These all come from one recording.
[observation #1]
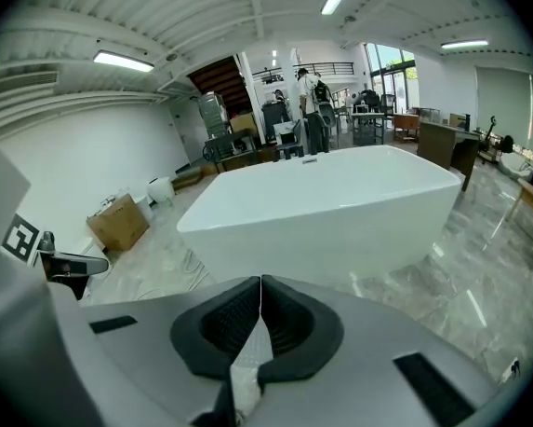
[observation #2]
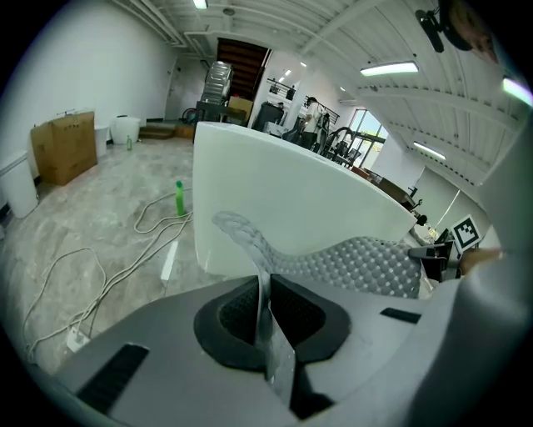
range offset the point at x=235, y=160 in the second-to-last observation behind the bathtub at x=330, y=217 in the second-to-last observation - 2.7 m
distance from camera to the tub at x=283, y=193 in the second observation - 0.3 m
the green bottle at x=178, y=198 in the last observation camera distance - 0.6 m
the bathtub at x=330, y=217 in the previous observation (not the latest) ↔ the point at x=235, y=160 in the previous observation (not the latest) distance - 3.1 m
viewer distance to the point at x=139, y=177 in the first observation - 2.4 m
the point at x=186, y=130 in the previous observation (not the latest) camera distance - 4.1 m
